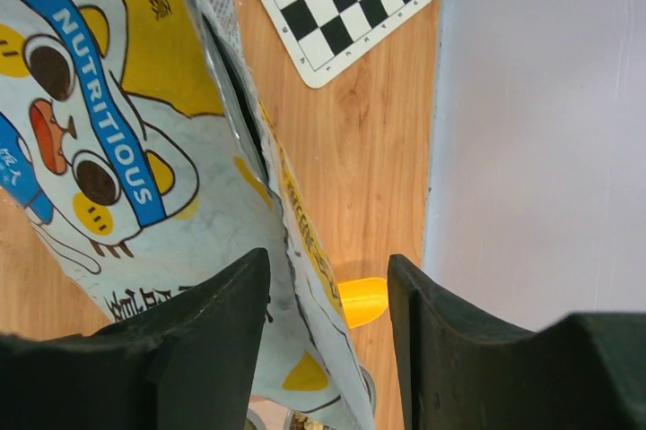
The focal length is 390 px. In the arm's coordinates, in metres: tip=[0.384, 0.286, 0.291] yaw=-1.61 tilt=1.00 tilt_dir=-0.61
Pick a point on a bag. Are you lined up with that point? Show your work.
Bag: pixel (133, 154)
Where the gripper would land, going straight down: (149, 213)
Offset right in the image: about -0.054 m
Offset up in the image: about 0.042 m
Image right, in the arm's axes = (cos(yaw), sin(yaw)) = (cos(-1.61), sin(-1.61)) = (-0.039, -0.999)
Image up, in the arm's axes = (-sin(yaw), cos(yaw)) = (0.999, -0.039)
Move = offset right * image right + offset up * image up = -0.054 * (-0.039, -0.999) + 0.042 * (0.999, -0.039) = (0.044, 0.052) m
New position = tip + move = (0.384, 0.286) + (0.044, 0.052) = (0.428, 0.338) m
Distance to move = sqrt(0.044^2 + 0.052^2) = 0.068 m
Lined up (within 0.02 m)? 0.068 >= 0.02, so no
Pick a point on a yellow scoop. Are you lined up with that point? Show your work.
Yellow scoop: pixel (363, 293)
Where the gripper would land, going straight down: (149, 213)
Offset right in the image: about 0.216 m
Offset up in the image: about -0.105 m
Image right, in the arm's axes = (cos(yaw), sin(yaw)) = (cos(-1.61), sin(-1.61)) = (-0.039, -0.999)
Image up, in the arm's axes = (-sin(yaw), cos(yaw)) = (0.999, -0.039)
Move = offset right * image right + offset up * image up = 0.216 * (-0.039, -0.999) + (-0.105) * (0.999, -0.039) = (-0.113, -0.212) m
New position = tip + move = (0.384, 0.286) + (-0.113, -0.212) = (0.271, 0.074) m
Distance to move = sqrt((-0.113)^2 + (-0.212)^2) = 0.240 m
Lined up (within 0.02 m)? 0.240 >= 0.02, so no
